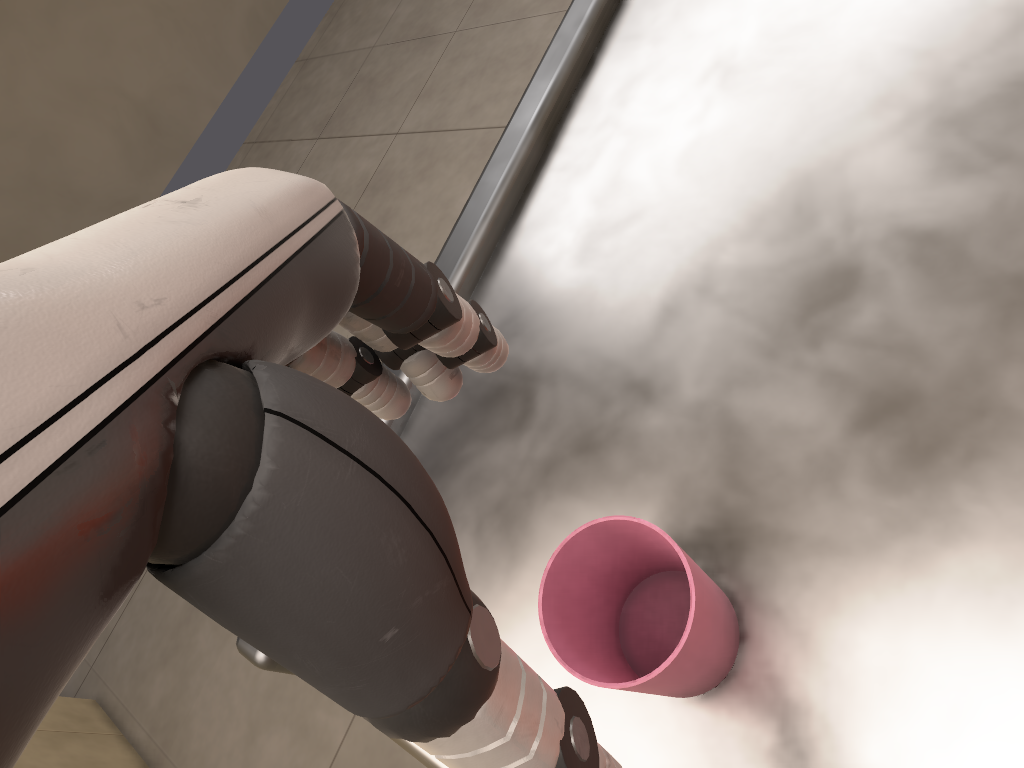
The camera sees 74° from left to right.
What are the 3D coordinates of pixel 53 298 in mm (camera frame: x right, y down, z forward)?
(-57, -11, 85)

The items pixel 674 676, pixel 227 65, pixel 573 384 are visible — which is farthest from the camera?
pixel 227 65

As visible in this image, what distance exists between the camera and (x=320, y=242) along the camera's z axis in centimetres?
14.3

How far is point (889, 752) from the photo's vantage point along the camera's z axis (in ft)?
0.907

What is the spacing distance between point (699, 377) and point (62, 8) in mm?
3687

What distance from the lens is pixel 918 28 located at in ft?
1.403

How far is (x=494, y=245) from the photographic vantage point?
1.770 ft

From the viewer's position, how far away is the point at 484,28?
2517 millimetres

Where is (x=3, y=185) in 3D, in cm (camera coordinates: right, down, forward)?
(-218.9, -85.4, 293.0)

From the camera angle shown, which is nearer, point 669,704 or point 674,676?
point 674,676

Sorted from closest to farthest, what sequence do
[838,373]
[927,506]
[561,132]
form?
[927,506] < [838,373] < [561,132]

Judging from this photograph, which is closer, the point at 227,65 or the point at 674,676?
the point at 674,676

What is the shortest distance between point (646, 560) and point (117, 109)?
3.720 meters

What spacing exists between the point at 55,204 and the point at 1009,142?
3653 mm

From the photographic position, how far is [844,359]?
1.174 ft

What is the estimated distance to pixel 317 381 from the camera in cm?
11.3

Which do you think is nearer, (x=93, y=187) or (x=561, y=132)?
(x=561, y=132)

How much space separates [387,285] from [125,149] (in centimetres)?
373.1

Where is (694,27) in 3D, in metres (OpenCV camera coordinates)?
(0.144, -0.281, 0.536)

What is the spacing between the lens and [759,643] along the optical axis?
0.318 meters

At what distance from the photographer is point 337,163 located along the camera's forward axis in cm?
263.0

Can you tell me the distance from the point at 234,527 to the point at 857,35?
509 millimetres

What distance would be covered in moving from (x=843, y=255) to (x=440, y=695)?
1.154 feet
